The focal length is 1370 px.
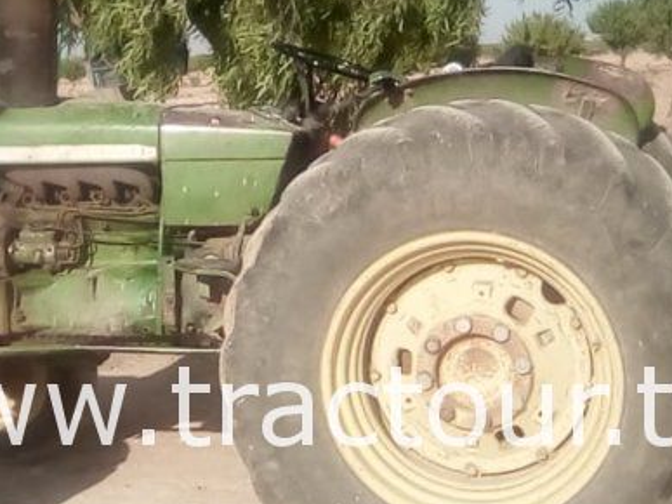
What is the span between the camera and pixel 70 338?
534 cm

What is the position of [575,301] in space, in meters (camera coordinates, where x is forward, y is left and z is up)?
(4.25, -0.74, -0.15)

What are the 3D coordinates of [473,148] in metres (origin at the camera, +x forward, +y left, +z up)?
(4.12, -0.41, 0.31)

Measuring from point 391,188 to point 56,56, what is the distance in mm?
1866

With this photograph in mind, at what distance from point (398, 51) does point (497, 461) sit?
5.48 meters

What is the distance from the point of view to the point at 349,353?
14.5ft

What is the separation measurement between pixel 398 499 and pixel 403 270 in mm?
724

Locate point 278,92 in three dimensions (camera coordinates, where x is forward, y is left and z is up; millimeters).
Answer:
(9021, 377, 1044)

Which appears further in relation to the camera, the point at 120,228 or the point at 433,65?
the point at 433,65

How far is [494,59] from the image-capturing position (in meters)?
5.86

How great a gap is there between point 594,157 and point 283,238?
0.98 meters

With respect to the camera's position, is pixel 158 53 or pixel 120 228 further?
pixel 158 53

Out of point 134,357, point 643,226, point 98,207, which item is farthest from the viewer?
point 134,357

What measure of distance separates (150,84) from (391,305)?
4991 mm

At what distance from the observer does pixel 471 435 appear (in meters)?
4.42

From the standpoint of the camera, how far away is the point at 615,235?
159 inches

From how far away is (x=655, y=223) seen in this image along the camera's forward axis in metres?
4.00

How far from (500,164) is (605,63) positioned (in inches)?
58.0

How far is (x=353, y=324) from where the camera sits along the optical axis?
439 cm

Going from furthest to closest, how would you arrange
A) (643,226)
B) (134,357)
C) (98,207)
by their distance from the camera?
(134,357) > (98,207) > (643,226)

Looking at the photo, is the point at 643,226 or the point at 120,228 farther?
the point at 120,228

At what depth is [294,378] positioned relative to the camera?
4310 millimetres

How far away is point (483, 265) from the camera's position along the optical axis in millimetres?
4384
